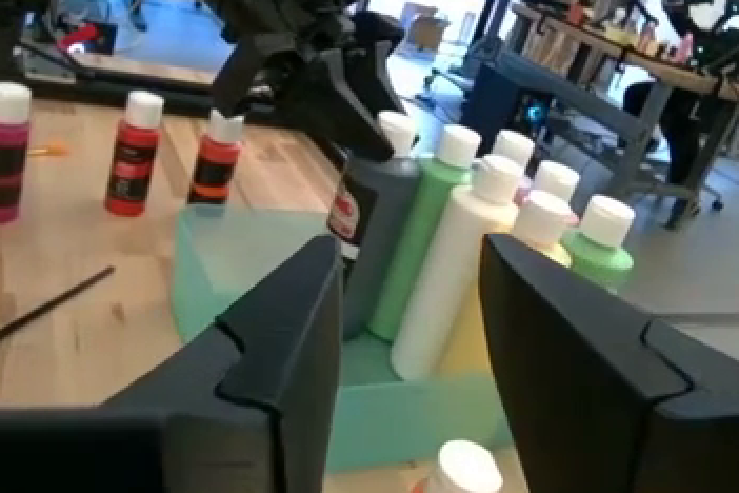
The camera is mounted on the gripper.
Which of these is nearer to the robot's fingertips: the small paint bottle seen at (7, 123) or the white cap seen at (464, 483)?
Answer:
the white cap
